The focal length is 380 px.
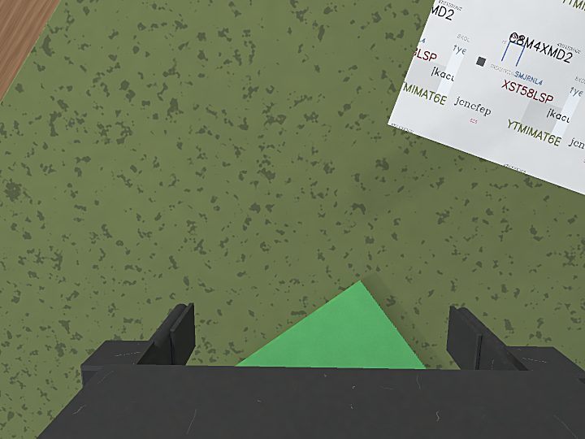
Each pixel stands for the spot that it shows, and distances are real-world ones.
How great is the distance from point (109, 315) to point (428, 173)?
0.610 ft

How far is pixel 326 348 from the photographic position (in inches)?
8.04

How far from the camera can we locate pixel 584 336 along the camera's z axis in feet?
0.658

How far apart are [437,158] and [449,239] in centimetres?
4.1

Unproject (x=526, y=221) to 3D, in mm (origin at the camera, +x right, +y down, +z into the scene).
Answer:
(117, 1, 192)

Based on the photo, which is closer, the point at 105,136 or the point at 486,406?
the point at 486,406

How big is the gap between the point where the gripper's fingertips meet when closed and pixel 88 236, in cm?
13.2

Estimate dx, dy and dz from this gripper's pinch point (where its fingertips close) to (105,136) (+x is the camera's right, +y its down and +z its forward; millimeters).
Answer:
(-108, -89, 28)

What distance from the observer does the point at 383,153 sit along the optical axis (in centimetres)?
19.0

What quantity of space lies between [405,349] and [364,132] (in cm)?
11.4

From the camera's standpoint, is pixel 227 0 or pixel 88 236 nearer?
pixel 227 0

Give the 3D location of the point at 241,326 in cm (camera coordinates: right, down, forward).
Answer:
(-2.8, 5.8, 20.8)

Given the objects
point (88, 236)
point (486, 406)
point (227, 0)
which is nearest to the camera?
point (486, 406)

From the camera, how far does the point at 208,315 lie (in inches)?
8.20

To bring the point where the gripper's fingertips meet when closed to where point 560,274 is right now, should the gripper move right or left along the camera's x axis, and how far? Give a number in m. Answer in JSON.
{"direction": "right", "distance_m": 0.124}

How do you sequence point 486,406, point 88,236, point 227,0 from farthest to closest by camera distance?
point 88,236 > point 227,0 > point 486,406

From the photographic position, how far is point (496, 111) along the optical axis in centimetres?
18.4

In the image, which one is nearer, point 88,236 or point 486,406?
point 486,406

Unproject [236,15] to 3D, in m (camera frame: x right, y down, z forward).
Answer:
(-0.027, -0.097, 0.183)

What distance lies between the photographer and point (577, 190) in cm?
18.9

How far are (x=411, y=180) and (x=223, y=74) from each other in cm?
10.7

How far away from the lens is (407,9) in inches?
7.05

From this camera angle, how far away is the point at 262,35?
0.603 ft

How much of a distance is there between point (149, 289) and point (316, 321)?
0.301 feet

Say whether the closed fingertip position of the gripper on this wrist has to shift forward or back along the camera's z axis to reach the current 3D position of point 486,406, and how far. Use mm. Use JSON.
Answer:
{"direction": "back", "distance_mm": 79}

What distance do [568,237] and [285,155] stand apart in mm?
148

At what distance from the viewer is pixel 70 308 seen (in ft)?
0.694
